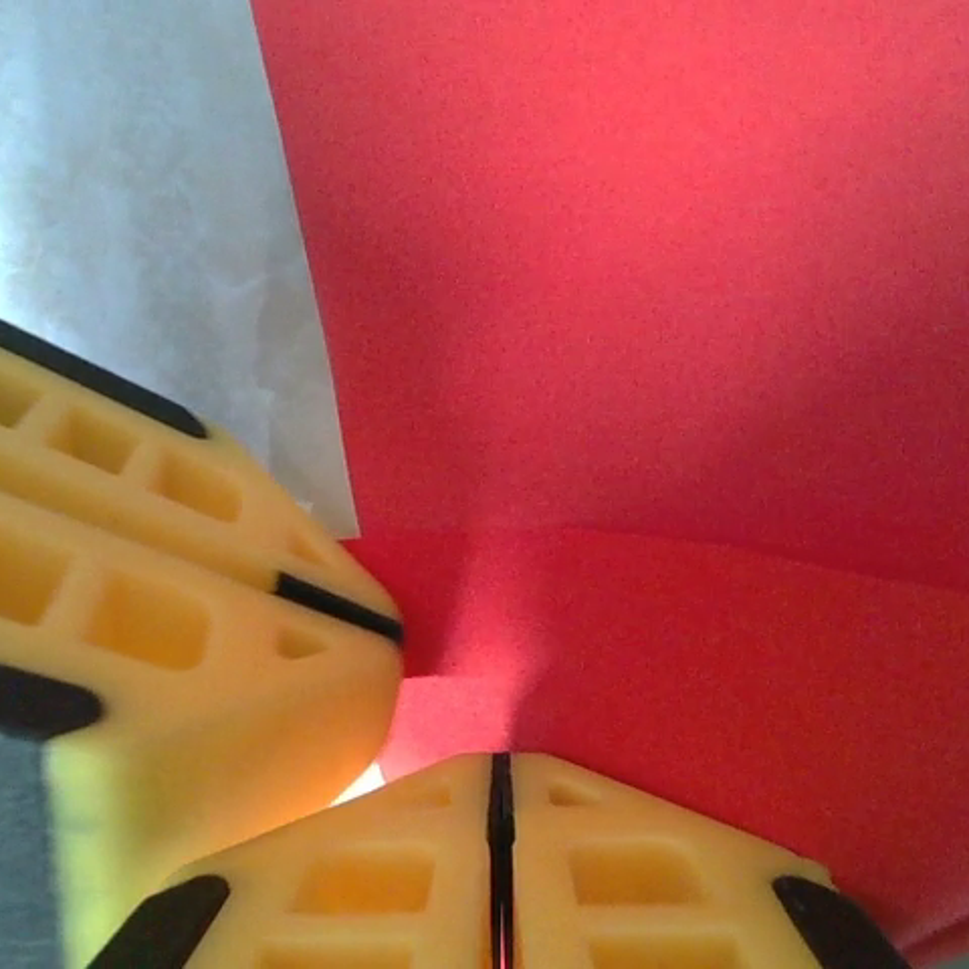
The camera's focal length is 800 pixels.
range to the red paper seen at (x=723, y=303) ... 6.4 centimetres
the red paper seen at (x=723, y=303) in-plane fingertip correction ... right: 1.7 centimetres, up: 5.8 centimetres
